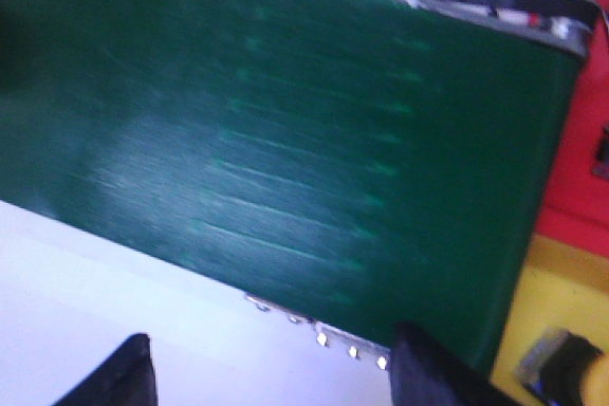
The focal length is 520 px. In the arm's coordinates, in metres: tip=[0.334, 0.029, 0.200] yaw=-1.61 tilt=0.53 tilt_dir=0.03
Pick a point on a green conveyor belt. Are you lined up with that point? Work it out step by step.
Green conveyor belt: at (332, 149)
Spot straight below the gripper: (291, 337)
Gap right in the picture ≈ 0.022 m
Gap up in the picture ≈ 0.087 m
Picture right, in the arm's axes = (cos(yaw), sin(yaw)) = (cos(-1.61), sin(-1.61)) = (-0.039, -0.999)
Picture up, in the arm's axes = (-sin(yaw), cos(yaw)) = (0.999, -0.039)
Move = gap right * picture right + gap up * picture up = 0.022 * (-0.039, -0.999) + 0.087 * (0.999, -0.039) = (0.086, -0.025) m
New position = tip + move = (0.334, 0.029) + (0.086, -0.025) = (0.420, 0.004) m
Length of the move = sqrt(0.086^2 + (-0.025)^2) = 0.090 m
Lined up (within 0.02 m)? 0.090 >= 0.02, so no
